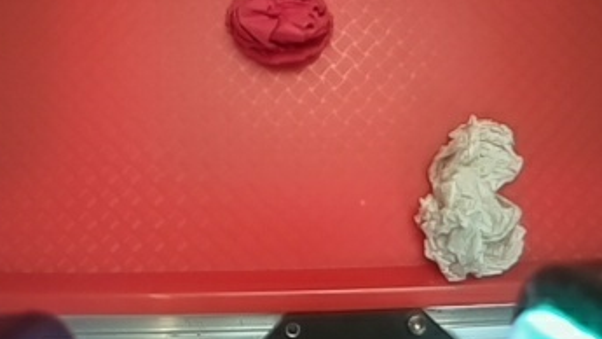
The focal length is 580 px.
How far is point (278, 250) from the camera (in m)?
0.294
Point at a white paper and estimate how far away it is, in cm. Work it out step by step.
Location: (475, 198)
Edges: (466, 123), (473, 277)
Size in the image = √((473 − 466)² + (277 − 123)²) = 154 px
True size ≈ 7.6 cm
Depth = focal length × true size / size in the image = 580 × 7.6 / 154 = 28.6 cm
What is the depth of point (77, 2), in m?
0.301
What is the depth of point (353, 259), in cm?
29.5
